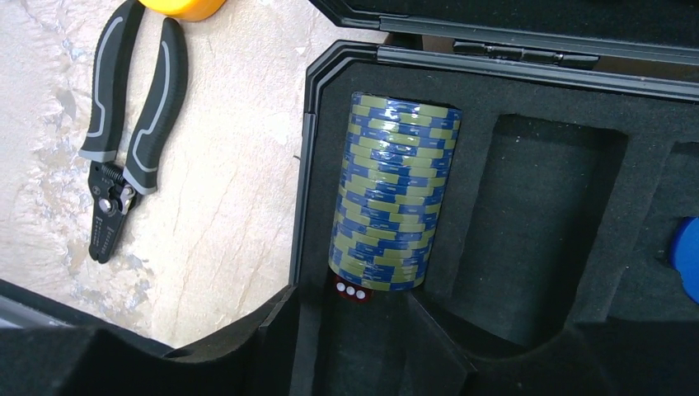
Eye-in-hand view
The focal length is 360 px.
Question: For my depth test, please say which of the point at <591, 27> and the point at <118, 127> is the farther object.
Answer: the point at <118, 127>

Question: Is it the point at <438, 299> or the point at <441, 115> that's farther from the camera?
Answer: the point at <438, 299>

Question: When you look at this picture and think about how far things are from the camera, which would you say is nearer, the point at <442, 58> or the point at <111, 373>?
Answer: the point at <111, 373>

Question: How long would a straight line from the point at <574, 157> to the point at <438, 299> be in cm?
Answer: 7.5 cm

